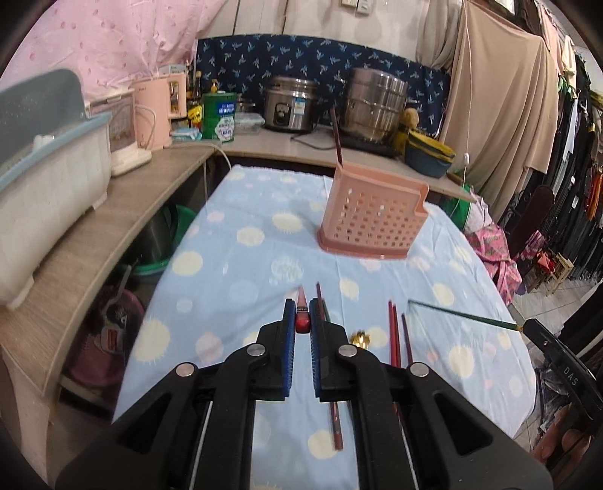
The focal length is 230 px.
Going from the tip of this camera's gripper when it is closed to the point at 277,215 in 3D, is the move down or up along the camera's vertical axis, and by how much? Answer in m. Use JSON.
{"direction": "up", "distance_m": 0.093}

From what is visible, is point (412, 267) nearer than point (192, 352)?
No

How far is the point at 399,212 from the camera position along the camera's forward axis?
1.190ft

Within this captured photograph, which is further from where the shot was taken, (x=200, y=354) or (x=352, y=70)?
(x=352, y=70)

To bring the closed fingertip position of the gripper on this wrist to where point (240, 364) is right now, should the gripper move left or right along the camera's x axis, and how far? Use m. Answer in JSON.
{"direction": "left", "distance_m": 0.019}

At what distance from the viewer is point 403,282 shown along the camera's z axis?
14.87 inches

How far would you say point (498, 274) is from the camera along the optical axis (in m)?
0.771

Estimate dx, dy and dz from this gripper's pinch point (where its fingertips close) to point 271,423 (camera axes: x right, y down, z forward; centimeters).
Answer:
(-3.1, 15.2, 5.6)

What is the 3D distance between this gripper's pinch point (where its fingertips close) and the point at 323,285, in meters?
0.222

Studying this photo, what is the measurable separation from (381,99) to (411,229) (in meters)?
0.678

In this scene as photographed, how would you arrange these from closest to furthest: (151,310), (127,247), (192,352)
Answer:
(192,352)
(151,310)
(127,247)

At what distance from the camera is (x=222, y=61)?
921 millimetres

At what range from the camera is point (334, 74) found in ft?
3.220

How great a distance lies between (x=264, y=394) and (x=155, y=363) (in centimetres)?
23.5

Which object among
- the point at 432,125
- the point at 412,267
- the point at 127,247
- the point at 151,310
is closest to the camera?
the point at 151,310

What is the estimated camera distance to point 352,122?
87.2 centimetres

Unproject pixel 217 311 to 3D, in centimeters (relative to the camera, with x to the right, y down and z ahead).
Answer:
(-11.1, 8.8, 28.1)

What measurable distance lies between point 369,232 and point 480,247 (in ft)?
2.891

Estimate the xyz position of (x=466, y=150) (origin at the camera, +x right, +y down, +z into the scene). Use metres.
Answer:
(0.967, -0.552, 1.030)

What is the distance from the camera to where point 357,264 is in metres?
0.393

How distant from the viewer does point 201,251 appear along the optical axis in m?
0.354

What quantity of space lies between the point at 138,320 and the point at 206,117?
26.26 inches

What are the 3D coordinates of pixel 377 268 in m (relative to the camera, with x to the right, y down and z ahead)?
(0.132, 0.043, 0.394)

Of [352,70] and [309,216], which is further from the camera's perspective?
[352,70]

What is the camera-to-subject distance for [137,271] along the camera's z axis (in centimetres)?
50.1

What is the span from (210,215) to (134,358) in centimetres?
29.7

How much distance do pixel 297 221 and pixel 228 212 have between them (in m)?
0.138
